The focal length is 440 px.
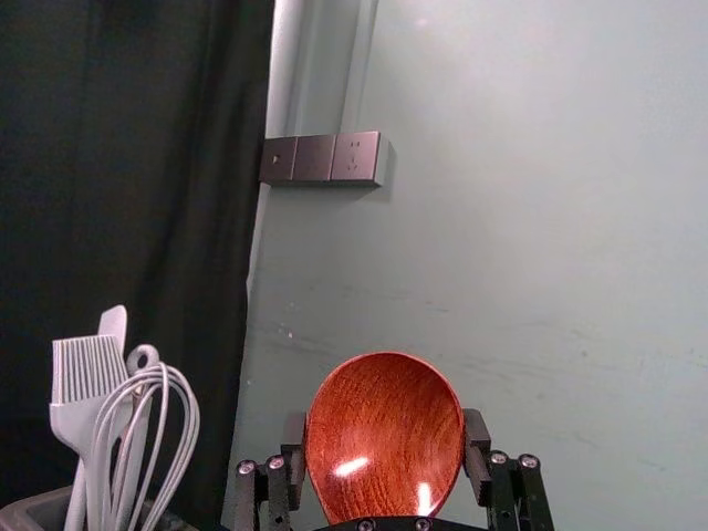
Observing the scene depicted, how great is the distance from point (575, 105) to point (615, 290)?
0.26m

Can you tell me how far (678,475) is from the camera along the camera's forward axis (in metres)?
0.52

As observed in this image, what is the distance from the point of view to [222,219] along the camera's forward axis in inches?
32.95

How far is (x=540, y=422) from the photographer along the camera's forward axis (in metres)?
0.60

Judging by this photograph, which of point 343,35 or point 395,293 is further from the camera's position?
point 343,35

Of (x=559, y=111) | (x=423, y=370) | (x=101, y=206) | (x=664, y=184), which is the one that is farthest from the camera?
(x=101, y=206)

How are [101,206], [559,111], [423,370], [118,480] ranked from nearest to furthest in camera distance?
1. [423,370]
2. [118,480]
3. [559,111]
4. [101,206]

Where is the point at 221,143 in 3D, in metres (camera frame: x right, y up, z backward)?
(-0.247, 0.232, -0.816)

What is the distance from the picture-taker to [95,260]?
707mm

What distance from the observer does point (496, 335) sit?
64.4 centimetres

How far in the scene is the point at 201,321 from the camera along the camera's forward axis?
826mm

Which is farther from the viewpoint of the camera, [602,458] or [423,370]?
[602,458]

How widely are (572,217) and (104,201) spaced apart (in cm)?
71.8

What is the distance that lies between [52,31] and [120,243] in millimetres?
325

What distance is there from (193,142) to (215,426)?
0.54 meters

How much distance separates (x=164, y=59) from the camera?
29.03 inches

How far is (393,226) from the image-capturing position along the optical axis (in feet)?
2.44

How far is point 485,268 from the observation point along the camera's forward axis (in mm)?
660

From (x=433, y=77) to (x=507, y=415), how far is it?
54.4cm

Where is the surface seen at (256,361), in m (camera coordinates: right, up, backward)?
(-0.195, -0.191, -0.876)

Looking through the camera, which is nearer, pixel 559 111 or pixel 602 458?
pixel 602 458

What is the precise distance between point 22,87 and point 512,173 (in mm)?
719

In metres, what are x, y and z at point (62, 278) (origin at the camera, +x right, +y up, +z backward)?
(-0.456, -0.018, -0.677)
